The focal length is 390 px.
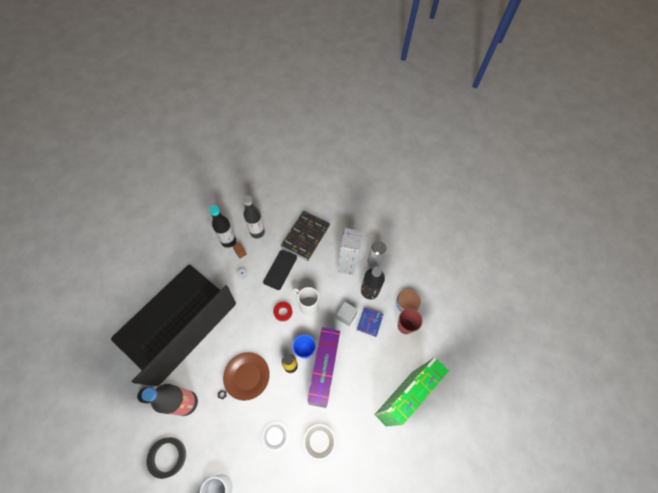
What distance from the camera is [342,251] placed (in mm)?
1259

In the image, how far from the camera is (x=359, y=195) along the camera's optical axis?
5.172ft

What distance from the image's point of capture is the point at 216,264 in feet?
4.686

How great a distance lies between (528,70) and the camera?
1925mm

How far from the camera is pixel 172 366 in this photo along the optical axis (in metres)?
1.220

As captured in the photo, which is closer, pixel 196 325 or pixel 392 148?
pixel 196 325

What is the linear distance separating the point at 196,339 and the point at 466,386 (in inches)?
35.13

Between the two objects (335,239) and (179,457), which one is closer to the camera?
(179,457)

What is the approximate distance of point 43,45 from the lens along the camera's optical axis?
1.918 meters

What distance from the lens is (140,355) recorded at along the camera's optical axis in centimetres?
126.7

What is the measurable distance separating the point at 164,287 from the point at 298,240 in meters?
0.507

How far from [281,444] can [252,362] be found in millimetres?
265

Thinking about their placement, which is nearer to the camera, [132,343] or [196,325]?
[196,325]

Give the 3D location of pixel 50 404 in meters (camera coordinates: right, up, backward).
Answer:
(-0.872, -0.496, -1.207)

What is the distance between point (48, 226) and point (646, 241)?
2323 millimetres

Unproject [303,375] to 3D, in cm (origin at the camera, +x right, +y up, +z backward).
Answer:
(-8.2, -42.2, -126.4)

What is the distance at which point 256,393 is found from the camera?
48.13 inches
